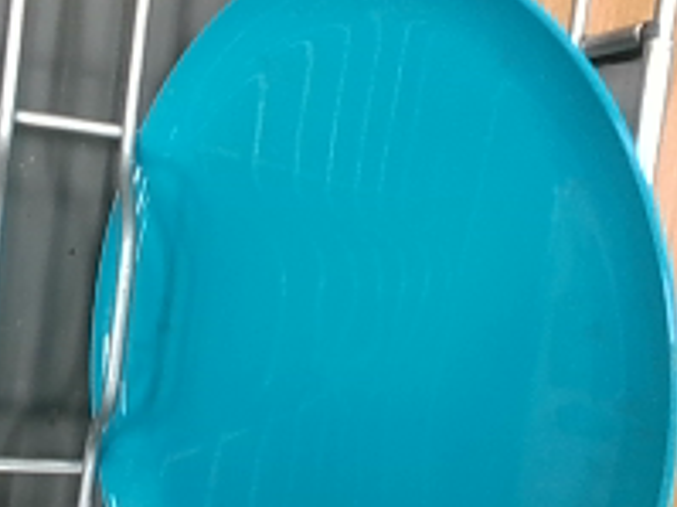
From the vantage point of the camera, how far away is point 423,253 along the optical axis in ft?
0.678

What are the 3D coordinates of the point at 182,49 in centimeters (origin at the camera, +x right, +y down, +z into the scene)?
(-4.4, -5.8, 29.8)

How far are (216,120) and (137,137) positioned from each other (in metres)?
0.029

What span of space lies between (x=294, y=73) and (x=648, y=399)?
11.0cm

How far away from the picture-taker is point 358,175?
220 millimetres

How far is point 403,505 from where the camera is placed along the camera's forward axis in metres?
0.209

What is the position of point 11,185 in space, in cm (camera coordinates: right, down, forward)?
(-8.9, -1.8, 28.6)

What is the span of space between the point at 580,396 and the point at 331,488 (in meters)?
0.067

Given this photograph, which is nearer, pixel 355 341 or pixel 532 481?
pixel 532 481

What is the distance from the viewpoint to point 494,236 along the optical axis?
0.636 ft

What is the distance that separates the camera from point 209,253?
257 millimetres

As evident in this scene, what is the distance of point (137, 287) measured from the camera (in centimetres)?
27.7

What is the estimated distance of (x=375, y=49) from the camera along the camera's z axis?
216 millimetres

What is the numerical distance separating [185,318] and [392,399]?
0.073 m

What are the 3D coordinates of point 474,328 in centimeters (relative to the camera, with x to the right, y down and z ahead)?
(2.6, 1.4, 19.7)

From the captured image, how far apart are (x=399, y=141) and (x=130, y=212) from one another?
0.073 m

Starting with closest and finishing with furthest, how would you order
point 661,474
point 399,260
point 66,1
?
point 661,474 → point 399,260 → point 66,1

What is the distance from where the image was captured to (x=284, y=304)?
0.775 feet

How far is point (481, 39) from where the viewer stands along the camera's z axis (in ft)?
0.640

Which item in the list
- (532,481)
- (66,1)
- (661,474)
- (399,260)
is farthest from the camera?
(66,1)

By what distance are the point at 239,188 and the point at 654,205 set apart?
0.112m

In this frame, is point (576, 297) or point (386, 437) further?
point (386, 437)

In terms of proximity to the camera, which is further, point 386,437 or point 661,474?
point 386,437
